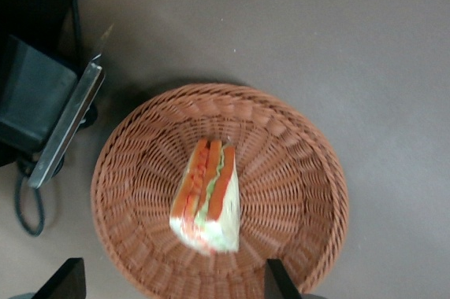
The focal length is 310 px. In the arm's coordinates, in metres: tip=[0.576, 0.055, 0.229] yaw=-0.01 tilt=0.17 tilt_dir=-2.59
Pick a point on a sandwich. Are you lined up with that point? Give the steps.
Sandwich: pixel (207, 197)
Where the gripper would land: (206, 184)
Error right in the image ≈ 0.003 m
Error up in the image ≈ -0.008 m
Image right, in the arm's axes = (cos(yaw), sin(yaw)) = (cos(-0.01), sin(-0.01)) = (1.000, -0.010)
Image up, in the arm's axes = (-sin(yaw), cos(yaw)) = (0.010, 1.000)
Move = error right × image right + error up × image up = 0.003 × (1.000, -0.010) + (-0.008) × (0.010, 1.000) = (0.003, -0.008) m
Goal = tip + move = (0.576, 0.055) + (0.003, -0.008) = (0.579, 0.047) m
Length of the move = √(0.003² + (-0.008)²) = 0.009 m
Lined up (within 0.02 m)? 0.009 < 0.02, so yes
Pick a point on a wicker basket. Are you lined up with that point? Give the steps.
Wicker basket: pixel (304, 170)
Where the gripper would land: (206, 184)
Error right in the image ≈ 0.106 m
Error up in the image ≈ -0.005 m, after correcting for the viewing angle (in raw pixels, the point is above the landing spot)
Image right, in the arm's axes = (cos(yaw), sin(yaw)) = (cos(-0.01), sin(-0.01)) = (1.000, -0.010)
Image up, in the arm's axes = (-sin(yaw), cos(yaw)) = (0.010, 1.000)
Move = error right × image right + error up × image up = 0.106 × (1.000, -0.010) + (-0.005) × (0.010, 1.000) = (0.106, -0.006) m
Goal = tip + move = (0.576, 0.055) + (0.106, -0.006) = (0.682, 0.049) m
Length of the move = √(0.106² + (-0.006)²) = 0.106 m
Lined up (within 0.02 m)? 0.106 ≥ 0.02, so no
